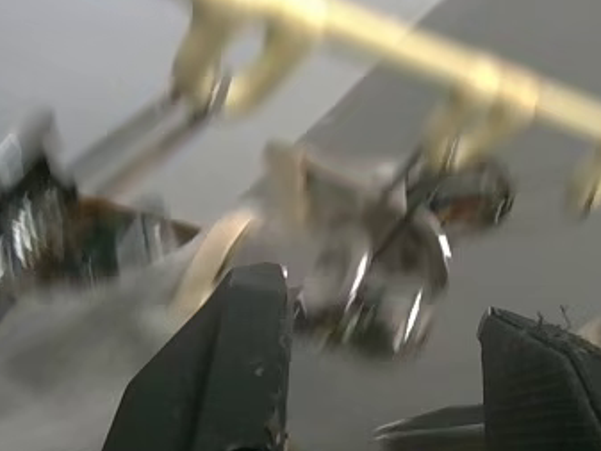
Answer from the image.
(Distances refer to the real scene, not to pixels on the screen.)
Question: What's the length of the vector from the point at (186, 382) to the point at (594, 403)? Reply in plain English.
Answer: That's roughly 43 millimetres.

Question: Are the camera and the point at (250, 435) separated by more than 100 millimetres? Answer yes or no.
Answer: No

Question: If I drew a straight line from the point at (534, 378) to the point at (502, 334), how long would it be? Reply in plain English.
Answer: Looks like 14 millimetres.

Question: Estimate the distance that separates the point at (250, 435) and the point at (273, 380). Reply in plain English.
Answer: The distance is about 8 millimetres.

